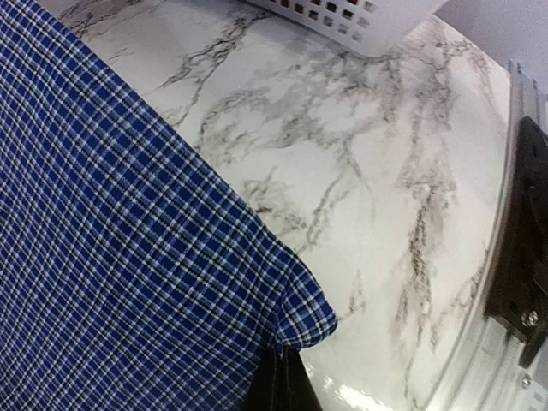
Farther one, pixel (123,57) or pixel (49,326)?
pixel (123,57)
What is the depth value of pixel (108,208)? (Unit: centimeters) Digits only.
10.9
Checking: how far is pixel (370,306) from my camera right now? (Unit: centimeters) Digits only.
12.5
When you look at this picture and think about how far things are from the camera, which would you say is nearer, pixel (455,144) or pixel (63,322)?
pixel (63,322)
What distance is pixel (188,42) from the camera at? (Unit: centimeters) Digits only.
15.8
